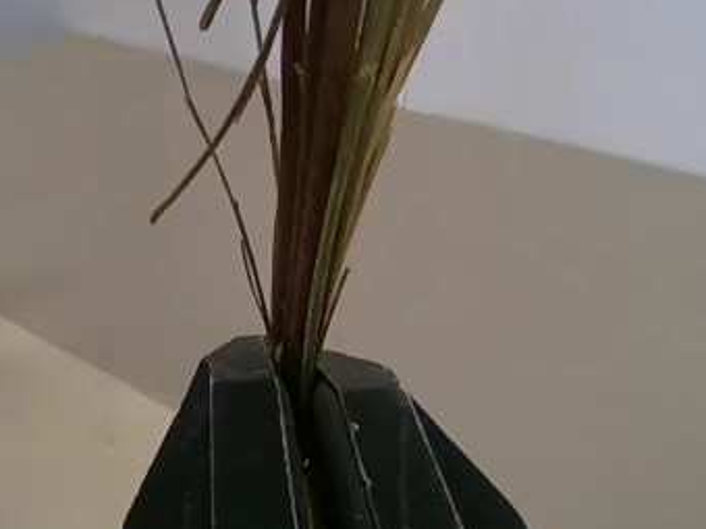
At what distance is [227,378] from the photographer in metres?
0.080

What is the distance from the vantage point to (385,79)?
78mm

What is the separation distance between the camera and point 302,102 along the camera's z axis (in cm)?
7.8

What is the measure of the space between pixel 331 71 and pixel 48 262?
1.439 ft

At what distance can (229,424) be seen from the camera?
0.241 feet

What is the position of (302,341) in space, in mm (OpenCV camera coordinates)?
(-5, 8, 85)

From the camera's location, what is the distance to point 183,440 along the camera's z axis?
0.073m

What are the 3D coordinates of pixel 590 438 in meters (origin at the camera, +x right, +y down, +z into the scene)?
(0.105, 0.079, 0.386)

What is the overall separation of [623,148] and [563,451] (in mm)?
279

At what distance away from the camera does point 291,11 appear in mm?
77

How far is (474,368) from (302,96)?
358 mm

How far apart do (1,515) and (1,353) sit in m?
0.112

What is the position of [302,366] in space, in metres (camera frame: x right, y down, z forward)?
(-0.005, 0.011, 0.086)

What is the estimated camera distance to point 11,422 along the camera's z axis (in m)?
0.356

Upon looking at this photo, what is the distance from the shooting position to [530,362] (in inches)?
17.07

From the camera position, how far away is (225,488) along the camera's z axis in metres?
0.066

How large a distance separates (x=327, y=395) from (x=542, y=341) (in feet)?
1.259

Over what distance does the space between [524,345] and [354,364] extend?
36.9 centimetres
